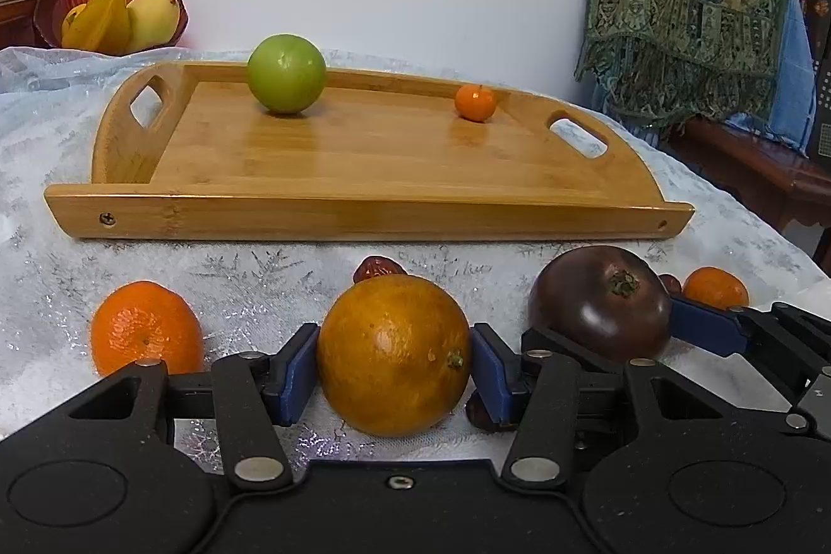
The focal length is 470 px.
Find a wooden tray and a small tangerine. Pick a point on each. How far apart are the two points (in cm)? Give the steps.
Wooden tray: at (364, 215), depth ~ 22.1 cm
Small tangerine: at (475, 102), depth ~ 40.2 cm
Gap across the image ~ 13.1 cm
Depth gap = 40.2 - 22.1 = 18.1 cm
Total distance = sqrt(gap across the image**2 + depth gap**2) = sqrt(13.1**2 + 18.1**2) = 22.3 cm
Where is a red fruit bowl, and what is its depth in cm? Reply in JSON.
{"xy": [111, 12], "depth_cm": 42.7}
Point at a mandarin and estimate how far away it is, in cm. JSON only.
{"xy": [145, 326], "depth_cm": 13.2}
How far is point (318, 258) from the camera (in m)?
0.22
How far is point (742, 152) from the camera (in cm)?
62.7
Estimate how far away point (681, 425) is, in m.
0.06
